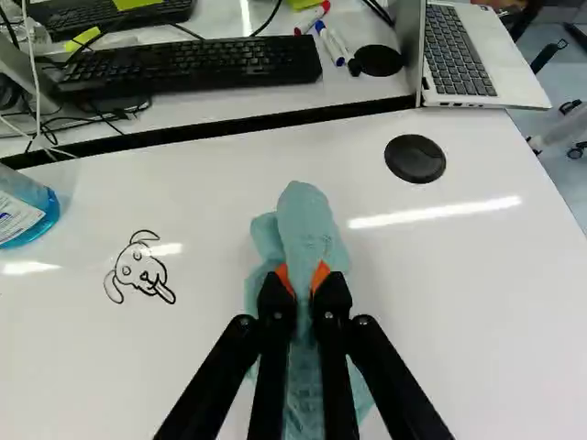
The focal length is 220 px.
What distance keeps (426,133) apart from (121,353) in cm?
50.7

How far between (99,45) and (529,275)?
2.683 ft

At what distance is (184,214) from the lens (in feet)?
0.979

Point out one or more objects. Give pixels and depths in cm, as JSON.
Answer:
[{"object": "soft blue-green cloth towel", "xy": [308, 220], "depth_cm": 16.4}, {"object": "round black disc", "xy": [416, 159], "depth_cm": 32.8}, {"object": "open silver laptop", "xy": [526, 93], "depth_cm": 35.6}]

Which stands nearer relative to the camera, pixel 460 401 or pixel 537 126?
pixel 460 401

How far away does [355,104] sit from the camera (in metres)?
0.367

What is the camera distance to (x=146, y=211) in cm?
30.0

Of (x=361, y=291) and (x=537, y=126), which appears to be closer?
(x=361, y=291)

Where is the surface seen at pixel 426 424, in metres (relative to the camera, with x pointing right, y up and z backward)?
(0.045, -0.071, -0.077)

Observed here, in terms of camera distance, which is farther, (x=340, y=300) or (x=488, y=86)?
(x=488, y=86)

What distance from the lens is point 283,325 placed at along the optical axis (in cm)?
11.9

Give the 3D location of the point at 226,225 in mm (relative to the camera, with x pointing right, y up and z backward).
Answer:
(-102, 5, -294)

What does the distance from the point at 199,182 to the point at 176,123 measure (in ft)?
0.400

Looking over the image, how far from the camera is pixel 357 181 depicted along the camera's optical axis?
12.48 inches

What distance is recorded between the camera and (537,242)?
0.282 m

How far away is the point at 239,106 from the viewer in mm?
361

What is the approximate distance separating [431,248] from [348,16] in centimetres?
50.2

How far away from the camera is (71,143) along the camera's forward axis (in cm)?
33.7
